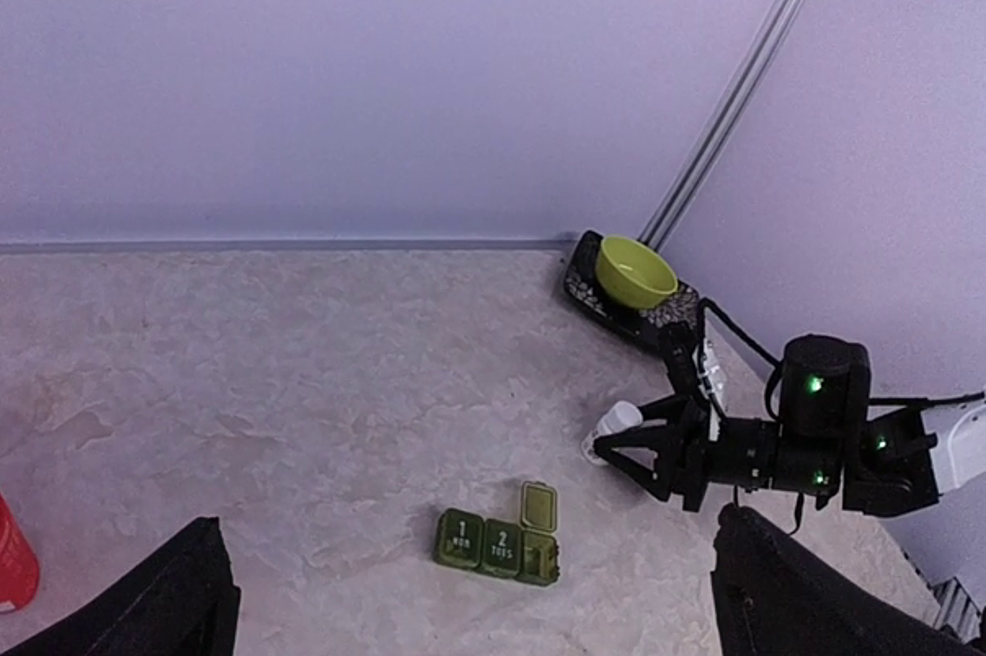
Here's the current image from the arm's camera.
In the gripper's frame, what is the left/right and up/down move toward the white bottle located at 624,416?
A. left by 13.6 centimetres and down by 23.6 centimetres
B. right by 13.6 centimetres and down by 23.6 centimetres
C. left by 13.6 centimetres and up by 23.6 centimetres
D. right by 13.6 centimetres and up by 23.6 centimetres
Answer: B. right by 13.6 centimetres and down by 23.6 centimetres
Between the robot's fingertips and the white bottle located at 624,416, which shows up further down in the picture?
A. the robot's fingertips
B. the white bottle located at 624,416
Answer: A. the robot's fingertips
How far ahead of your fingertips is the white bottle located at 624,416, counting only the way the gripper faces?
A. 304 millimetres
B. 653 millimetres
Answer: A. 304 millimetres
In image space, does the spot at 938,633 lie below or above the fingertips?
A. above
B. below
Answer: B. below
